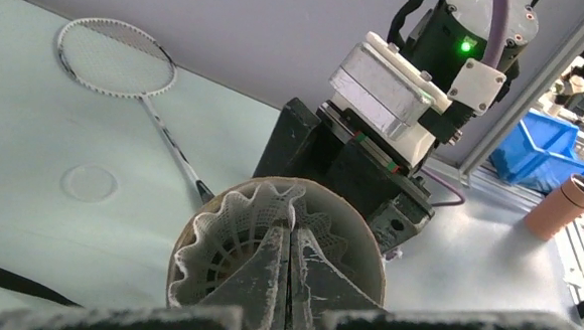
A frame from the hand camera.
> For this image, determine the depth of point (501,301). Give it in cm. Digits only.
70.6
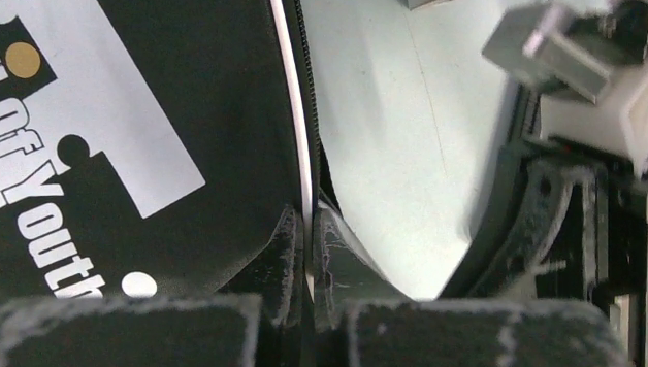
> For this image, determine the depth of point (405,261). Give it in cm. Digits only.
32.9
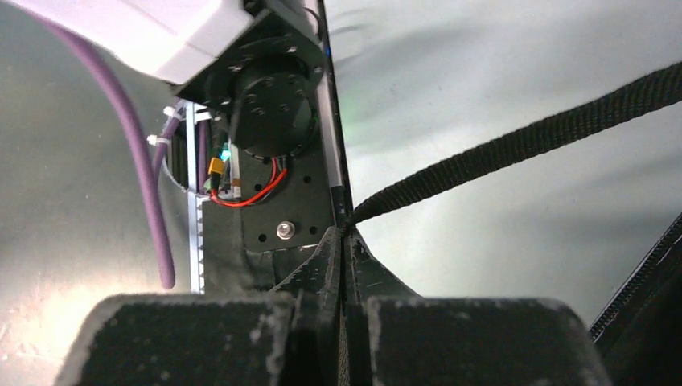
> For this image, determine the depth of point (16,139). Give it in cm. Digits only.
32.4
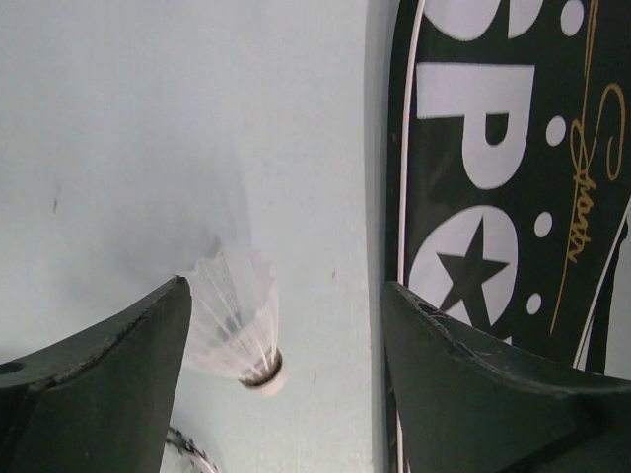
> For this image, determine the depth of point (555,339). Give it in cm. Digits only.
35.5
